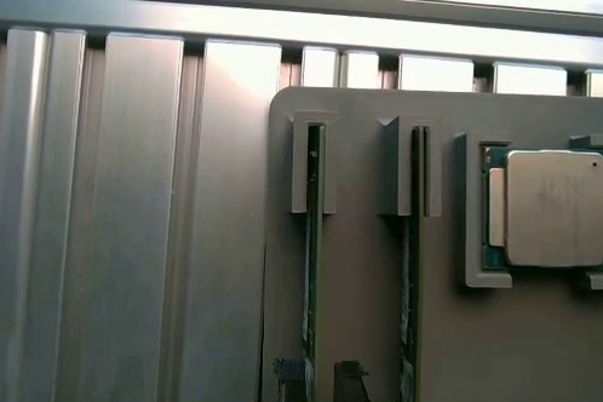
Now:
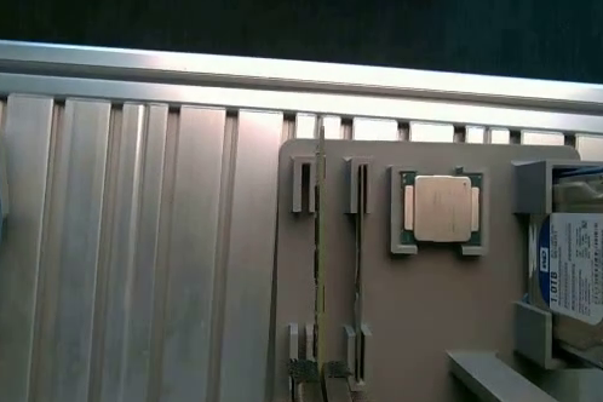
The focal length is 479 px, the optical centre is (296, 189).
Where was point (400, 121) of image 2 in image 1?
[477, 61]
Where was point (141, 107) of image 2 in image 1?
[39, 35]
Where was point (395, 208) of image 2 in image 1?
[472, 208]
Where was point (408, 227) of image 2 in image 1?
[496, 240]
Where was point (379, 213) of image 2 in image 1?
[444, 216]
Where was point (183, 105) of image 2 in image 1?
[111, 33]
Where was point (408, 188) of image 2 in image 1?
[495, 172]
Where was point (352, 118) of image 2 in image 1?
[399, 54]
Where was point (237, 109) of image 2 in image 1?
[204, 39]
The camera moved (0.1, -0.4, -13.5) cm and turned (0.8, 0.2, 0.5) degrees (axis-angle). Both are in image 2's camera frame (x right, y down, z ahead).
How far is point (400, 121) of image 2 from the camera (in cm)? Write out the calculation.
Same point in image 1: (477, 61)
Lens distortion: small
Without the rotation = (477, 61) rotated by (-0.8, -0.2, -0.5) degrees = (473, 67)
Disparity in x = 473 - 400 = 73 px
Pixels from centre = 473 - 296 = 177 px
Depth = (focal length * move right - pixels from centre * move ahead) / disparity = (479 * 0.1 - 177 * (-13.5)) / 73 = (47.9 - (-2389.5)) / 73 = 2437.4 / 73 = 33.4 cm
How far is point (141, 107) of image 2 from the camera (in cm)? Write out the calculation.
Same point in image 1: (39, 35)
Lens distortion: small
Without the rotation = (39, 35) rotated by (-0.8, -0.2, -0.5) degrees = (37, 44)
Disparity in x = 37 - 141 = -104 px
Pixels from centre = 37 - 296 = -259 px
Depth = (focal length * move right - pixels from centre * move ahead) / disparity = (479 * 0.1 - (-259) * (-13.5)) / (-104) = (47.9 - 3496.5) / (-104) = -3448.6 / (-104) = 33.2 cm
